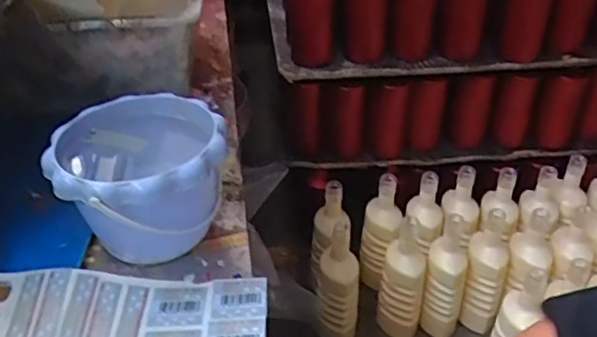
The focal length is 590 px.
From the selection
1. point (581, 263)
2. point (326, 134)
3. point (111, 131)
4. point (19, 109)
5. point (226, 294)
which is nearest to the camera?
point (226, 294)

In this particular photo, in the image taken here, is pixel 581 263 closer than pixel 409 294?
Yes

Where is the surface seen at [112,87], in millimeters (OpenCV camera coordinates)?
(-235, -102, 747)

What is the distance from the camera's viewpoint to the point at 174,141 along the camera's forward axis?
583mm

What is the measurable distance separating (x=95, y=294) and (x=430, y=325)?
80.0 cm

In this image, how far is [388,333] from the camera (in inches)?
46.31

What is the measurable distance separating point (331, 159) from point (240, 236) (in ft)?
2.381

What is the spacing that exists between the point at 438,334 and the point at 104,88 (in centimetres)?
79.1

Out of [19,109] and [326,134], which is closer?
[19,109]

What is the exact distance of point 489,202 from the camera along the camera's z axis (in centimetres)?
123.1

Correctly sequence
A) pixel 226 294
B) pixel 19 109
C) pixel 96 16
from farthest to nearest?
pixel 19 109 → pixel 96 16 → pixel 226 294

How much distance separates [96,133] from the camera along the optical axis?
1.873 feet

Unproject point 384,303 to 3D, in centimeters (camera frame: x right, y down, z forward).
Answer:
(16.5, 25.8, 113.1)

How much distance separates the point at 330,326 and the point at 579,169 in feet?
2.018

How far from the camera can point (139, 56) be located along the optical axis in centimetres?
72.0

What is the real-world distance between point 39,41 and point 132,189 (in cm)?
34.9

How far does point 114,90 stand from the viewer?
2.459 feet

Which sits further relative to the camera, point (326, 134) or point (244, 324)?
point (326, 134)

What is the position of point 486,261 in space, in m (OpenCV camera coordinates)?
(0.346, 0.170, 1.088)

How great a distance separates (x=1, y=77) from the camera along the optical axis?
731 mm

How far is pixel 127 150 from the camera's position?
58.1 centimetres

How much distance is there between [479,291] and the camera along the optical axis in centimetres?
112.3

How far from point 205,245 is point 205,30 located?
0.526 m
